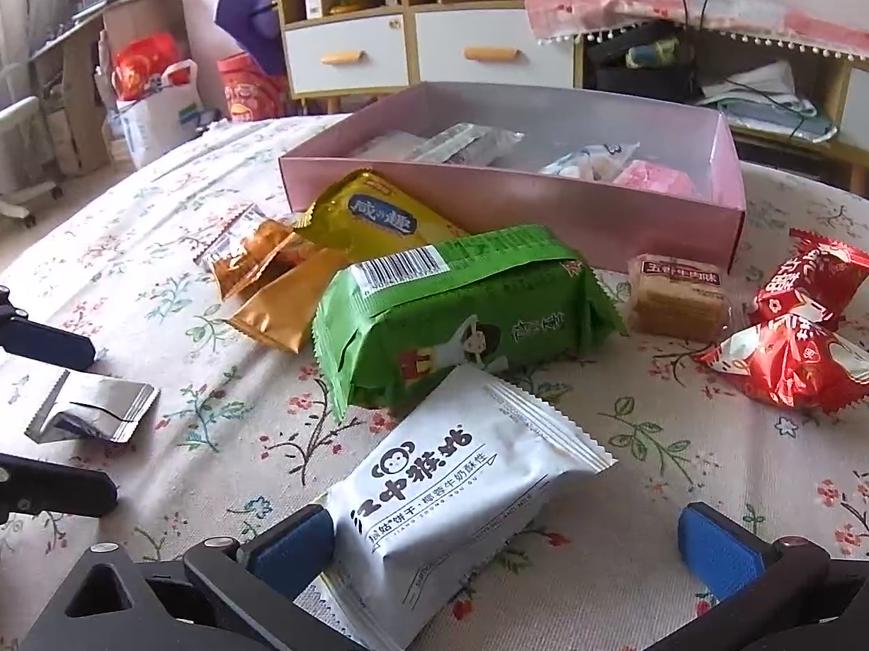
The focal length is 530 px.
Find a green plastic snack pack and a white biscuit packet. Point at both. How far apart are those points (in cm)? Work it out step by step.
Green plastic snack pack: at (496, 302), depth ≈ 17.3 cm
White biscuit packet: at (480, 456), depth ≈ 13.1 cm
Difference across the image ≈ 4.5 cm
Depth difference = 17.3 − 13.1 = 4.2 cm
Total distance = √(difference across the image² + depth difference²) = √(4.5² + 4.2²) = 6.2 cm
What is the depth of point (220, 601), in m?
0.067
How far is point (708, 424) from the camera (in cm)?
17.9
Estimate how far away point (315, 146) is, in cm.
28.9
